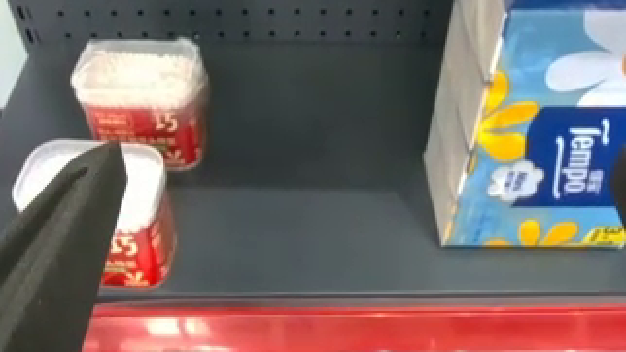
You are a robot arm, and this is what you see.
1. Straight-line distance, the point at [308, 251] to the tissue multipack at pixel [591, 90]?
Straight line: 21.6 cm.
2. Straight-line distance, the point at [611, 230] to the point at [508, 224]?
Straight line: 7.5 cm.
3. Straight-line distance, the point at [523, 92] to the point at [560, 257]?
Straight line: 16.2 cm.
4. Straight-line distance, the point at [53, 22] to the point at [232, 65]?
Straight line: 18.2 cm.
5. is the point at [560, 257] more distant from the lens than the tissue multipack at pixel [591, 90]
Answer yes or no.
Yes
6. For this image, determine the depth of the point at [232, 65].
60.8 cm or so.
